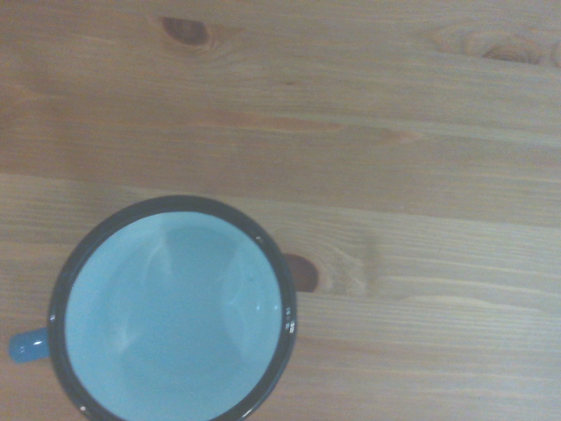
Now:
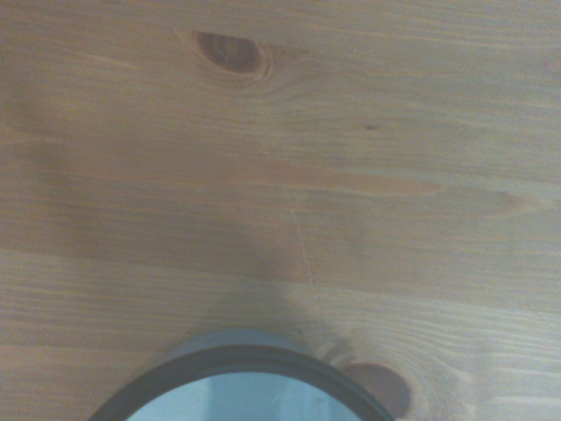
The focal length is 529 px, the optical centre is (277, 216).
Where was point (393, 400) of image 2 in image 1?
[306, 277]
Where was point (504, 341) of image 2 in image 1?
[387, 236]
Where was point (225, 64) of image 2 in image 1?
[181, 39]
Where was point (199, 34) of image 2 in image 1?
[163, 19]
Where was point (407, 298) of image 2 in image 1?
[316, 206]
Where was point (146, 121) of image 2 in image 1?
[125, 82]
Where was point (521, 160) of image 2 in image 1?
[401, 106]
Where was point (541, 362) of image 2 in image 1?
[415, 251]
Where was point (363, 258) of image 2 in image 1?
[284, 178]
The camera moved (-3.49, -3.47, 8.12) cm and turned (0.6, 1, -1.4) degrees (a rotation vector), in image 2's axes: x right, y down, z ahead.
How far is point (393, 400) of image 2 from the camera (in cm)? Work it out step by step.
In image 1: (306, 277)
Lens distortion: small
With the camera's turn undone = (306, 277) rotated by (-0.6, -1, 1.4) degrees = (295, 283)
Disparity in y = 283 - 400 = -117 px
Pixels from centre = 283 - 216 = 67 px
Depth = (focal length * move down - pixels from centre * move ahead) / disparity = (529 * (-3.47) - 67 * 8.12) / (-117) = (-1835.63 - 544.04) / (-117) = -2379.67 / (-117) = 20.3 cm
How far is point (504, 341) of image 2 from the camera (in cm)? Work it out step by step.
In image 1: (387, 236)
Lens distortion: small
With the camera's turn undone = (387, 236) rotated by (-0.6, -1, 1.4) degrees = (377, 244)
Disparity in x = 377 - 504 = -127 px
Pixels from centre = 377 - 277 = 100 px
Depth = (focal length * move right - pixels from centre * move ahead) / disparity = (529 * (-3.49) - 100 * 8.12) / (-127) = (-1846.21 - 812) / (-127) = -2658.21 / (-127) = 20.9 cm
